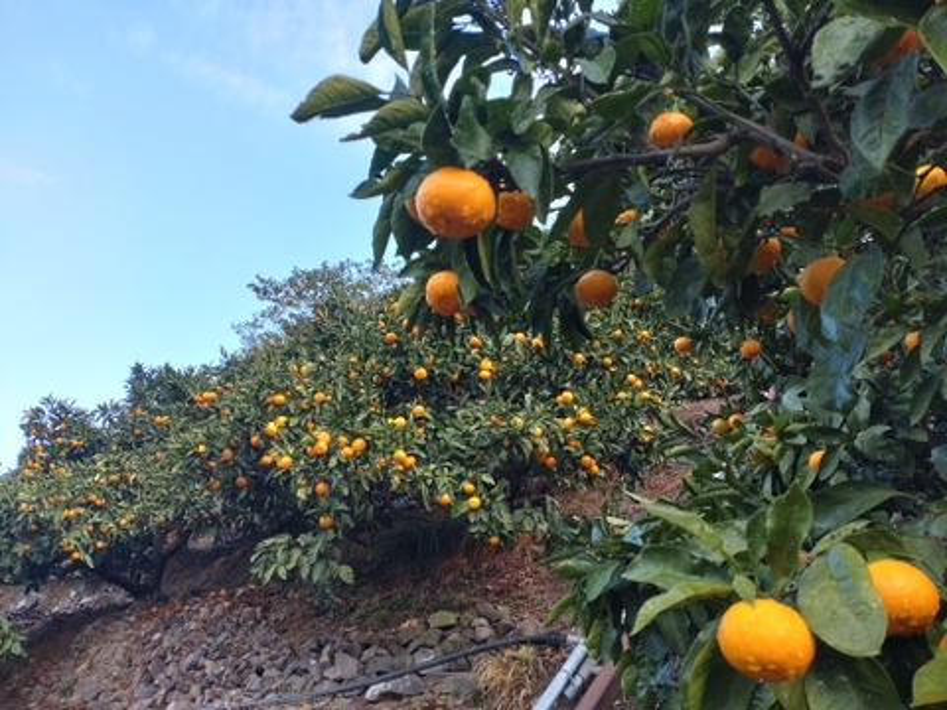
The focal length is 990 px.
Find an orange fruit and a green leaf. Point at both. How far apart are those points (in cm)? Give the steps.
Orange fruit: at (766, 639), depth ~ 71.9 cm
Green leaf: at (884, 111), depth ~ 80.8 cm
Offset across the image ~ 42.5 cm
Depth offset = 80.8 - 71.9 = 8.9 cm
Straight-line distance = sqrt(offset across the image**2 + depth offset**2) = sqrt(42.5**2 + 8.9**2) = 43.4 cm
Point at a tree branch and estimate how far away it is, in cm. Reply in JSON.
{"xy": [657, 154], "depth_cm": 94.9}
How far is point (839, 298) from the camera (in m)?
0.939
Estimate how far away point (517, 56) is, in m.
0.990
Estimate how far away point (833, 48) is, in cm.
80.2
